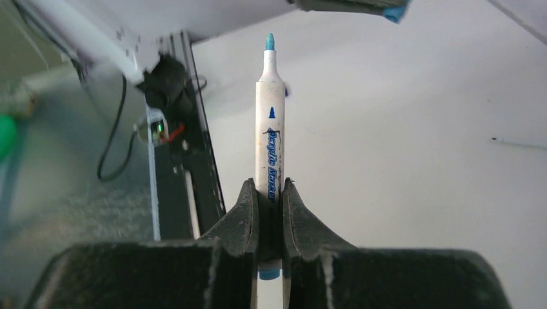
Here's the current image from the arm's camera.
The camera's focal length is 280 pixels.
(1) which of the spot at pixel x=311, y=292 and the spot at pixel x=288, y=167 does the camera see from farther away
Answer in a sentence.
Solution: That's the spot at pixel x=288, y=167.
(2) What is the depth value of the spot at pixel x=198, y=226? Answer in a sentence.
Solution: I'd say 48.1 cm.
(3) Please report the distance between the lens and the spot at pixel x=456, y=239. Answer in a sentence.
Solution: It's roughly 40.4 cm from the lens.
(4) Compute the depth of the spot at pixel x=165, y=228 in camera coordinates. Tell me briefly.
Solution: Roughly 48.5 cm from the viewpoint.
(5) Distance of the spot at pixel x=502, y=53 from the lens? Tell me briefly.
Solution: Approximately 55.7 cm.
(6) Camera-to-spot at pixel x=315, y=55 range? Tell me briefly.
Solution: About 64.2 cm from the camera.
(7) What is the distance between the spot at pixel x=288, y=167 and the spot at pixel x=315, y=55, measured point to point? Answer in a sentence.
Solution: It's about 29.6 cm.
